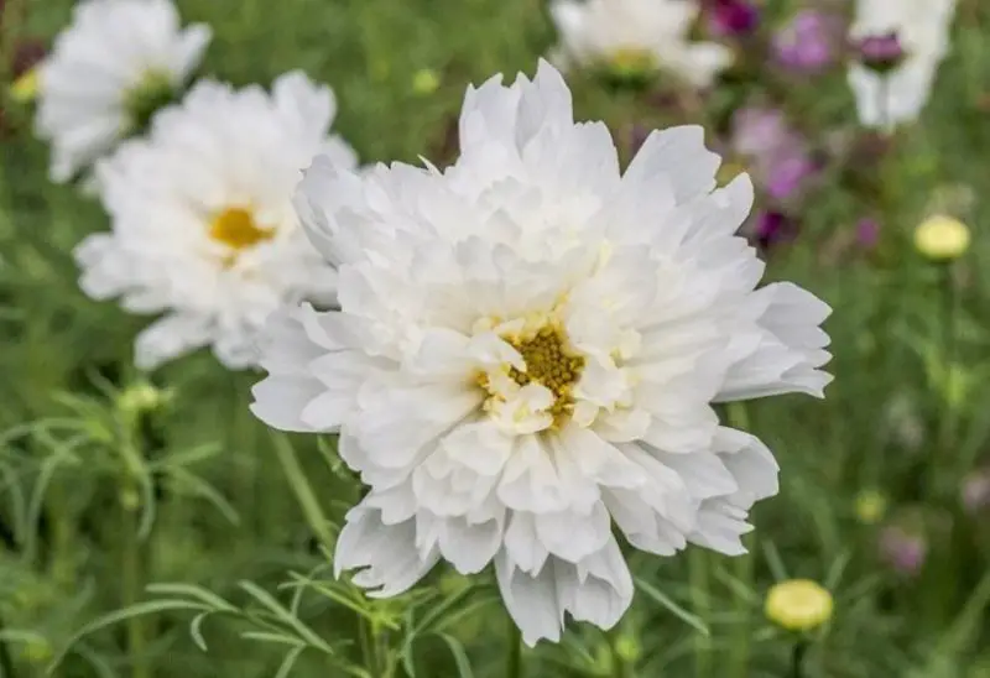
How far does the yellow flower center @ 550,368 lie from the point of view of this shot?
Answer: I'd estimate 27.5 cm.
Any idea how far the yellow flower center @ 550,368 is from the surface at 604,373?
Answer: Around 1.0 cm, point to point.
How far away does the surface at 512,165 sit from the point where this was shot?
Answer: Maybe 27.2 cm.
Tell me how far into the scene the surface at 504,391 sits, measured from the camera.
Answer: 27.2 cm.
